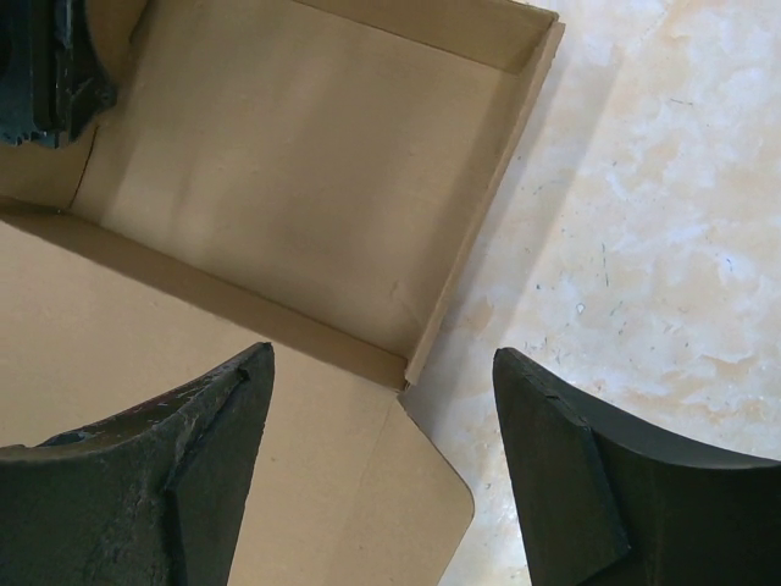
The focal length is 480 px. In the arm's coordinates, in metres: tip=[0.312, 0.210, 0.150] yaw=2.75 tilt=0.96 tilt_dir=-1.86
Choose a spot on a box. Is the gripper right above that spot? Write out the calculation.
Box: pixel (286, 183)
Where the gripper would land: (411, 350)
Offset right in the picture: about -0.077 m
Offset up in the picture: about 0.101 m
Picture right, in the arm's axes = (cos(yaw), sin(yaw)) = (cos(2.75), sin(2.75)) = (-0.924, 0.382)
Picture up, in the arm's axes = (-sin(yaw), cos(yaw)) = (-0.382, -0.924)
Move = offset right * picture right + offset up * picture up = -0.077 * (-0.924, 0.382) + 0.101 * (-0.382, -0.924) = (0.033, -0.123) m
New position = tip + move = (0.312, 0.210) + (0.033, -0.123) = (0.345, 0.087) m
Length of the move = sqrt(0.033^2 + (-0.123)^2) = 0.127 m
Lined up (within 0.02 m)? 0.127 >= 0.02, so no
